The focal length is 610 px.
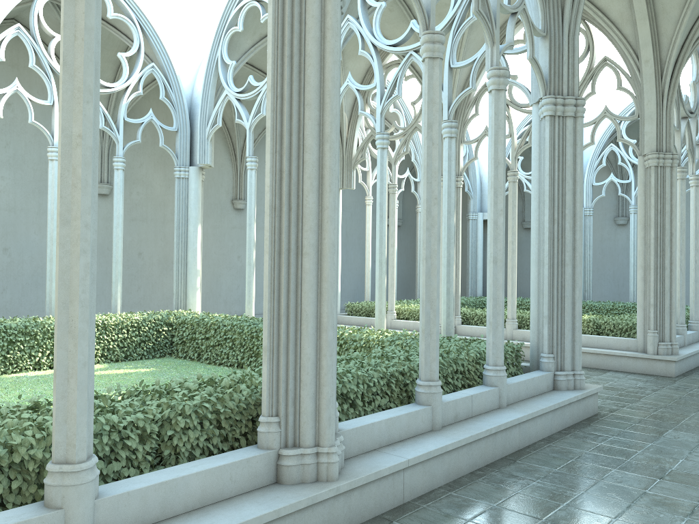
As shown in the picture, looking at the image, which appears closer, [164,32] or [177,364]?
[177,364]

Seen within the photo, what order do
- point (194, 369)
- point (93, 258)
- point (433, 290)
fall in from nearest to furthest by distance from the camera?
point (93, 258), point (433, 290), point (194, 369)

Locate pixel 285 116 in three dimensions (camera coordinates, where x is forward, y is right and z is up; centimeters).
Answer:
(421, -44, 101)

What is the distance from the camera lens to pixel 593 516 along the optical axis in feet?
14.9

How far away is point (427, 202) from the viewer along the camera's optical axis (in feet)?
18.5

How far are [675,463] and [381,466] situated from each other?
321 cm

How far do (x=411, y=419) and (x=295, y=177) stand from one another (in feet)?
8.02

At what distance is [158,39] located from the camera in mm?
12834

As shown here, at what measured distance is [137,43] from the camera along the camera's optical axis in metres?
12.6

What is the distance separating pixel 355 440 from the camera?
477 centimetres

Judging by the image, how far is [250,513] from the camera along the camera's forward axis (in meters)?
3.62

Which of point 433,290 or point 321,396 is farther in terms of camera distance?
point 433,290

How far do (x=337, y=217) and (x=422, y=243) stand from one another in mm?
1633

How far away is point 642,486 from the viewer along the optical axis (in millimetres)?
5183

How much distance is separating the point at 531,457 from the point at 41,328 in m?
8.17

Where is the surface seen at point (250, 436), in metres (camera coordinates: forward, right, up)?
(4.49, -0.74, -1.29)

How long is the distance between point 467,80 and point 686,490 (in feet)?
35.5

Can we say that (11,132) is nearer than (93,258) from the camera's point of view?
No

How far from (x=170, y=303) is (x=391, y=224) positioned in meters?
7.14

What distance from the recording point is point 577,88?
306 inches

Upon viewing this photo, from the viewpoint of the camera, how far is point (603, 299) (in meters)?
24.3

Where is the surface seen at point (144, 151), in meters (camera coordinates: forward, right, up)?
(17.25, -5.84, 3.16)

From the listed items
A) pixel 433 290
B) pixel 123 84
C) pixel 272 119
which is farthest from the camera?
pixel 123 84
